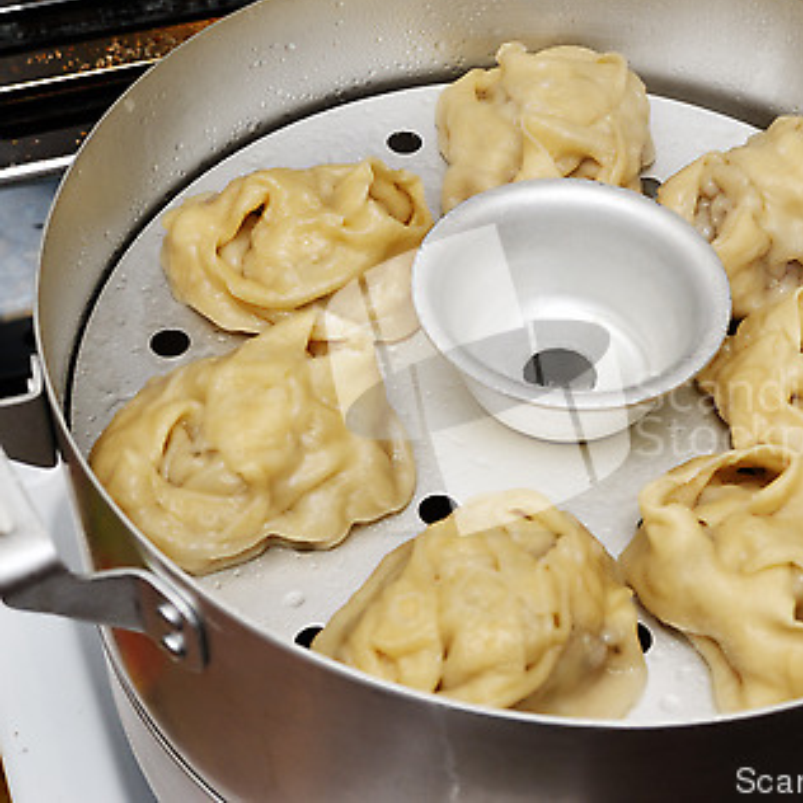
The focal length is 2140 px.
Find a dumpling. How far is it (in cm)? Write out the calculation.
Position in the image: (499, 613)
Opposite edges: (349, 600), (636, 626)
Span in pixels = √((636 − 349)² + (626 − 600)²) = 288 px
Real span ≈ 7.3 cm
Depth = focal length × real span / span in pixels = 2140 × 7.3 / 288 = 54.2 cm
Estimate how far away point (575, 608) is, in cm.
54.5
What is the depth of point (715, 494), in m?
0.583
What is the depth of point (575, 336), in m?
0.617
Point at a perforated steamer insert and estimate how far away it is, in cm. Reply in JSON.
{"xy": [504, 453], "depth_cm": 59.5}
